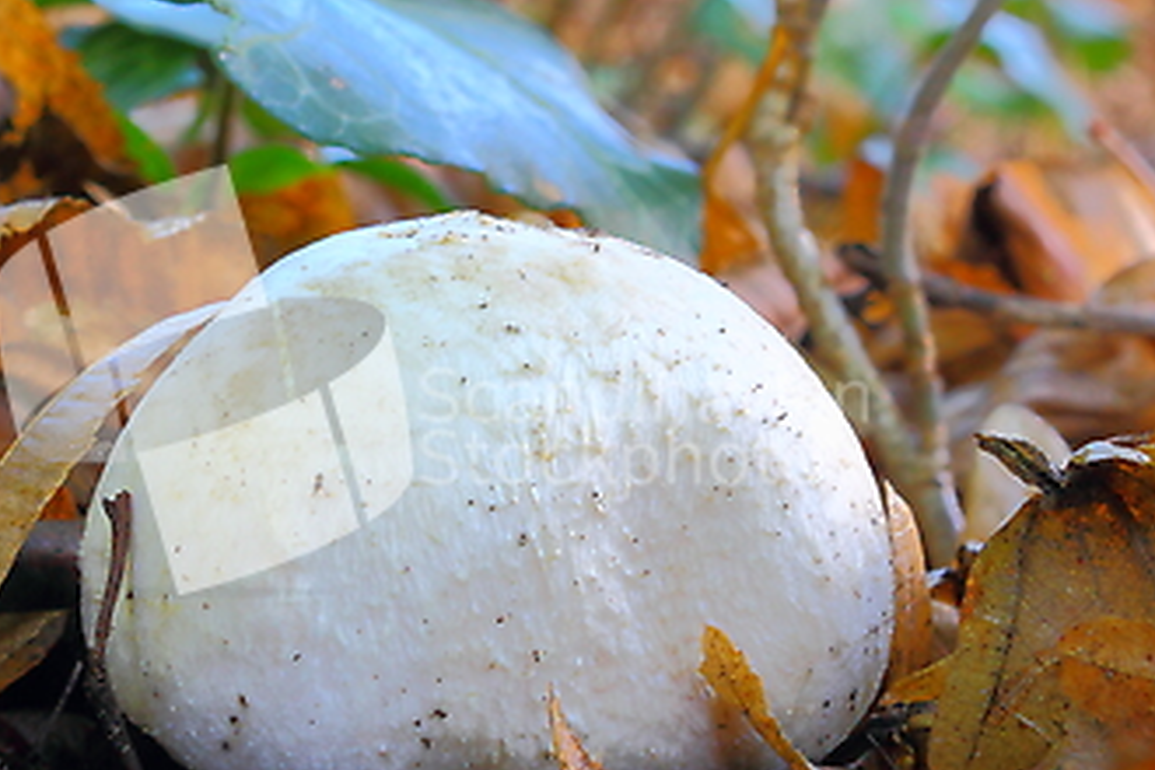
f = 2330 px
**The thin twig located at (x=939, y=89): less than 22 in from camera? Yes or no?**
Yes

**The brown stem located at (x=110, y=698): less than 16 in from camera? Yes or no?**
Yes

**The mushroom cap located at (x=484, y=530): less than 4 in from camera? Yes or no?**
No

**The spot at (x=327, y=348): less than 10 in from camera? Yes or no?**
Yes

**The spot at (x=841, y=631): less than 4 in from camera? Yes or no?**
No

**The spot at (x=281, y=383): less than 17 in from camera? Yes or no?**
Yes

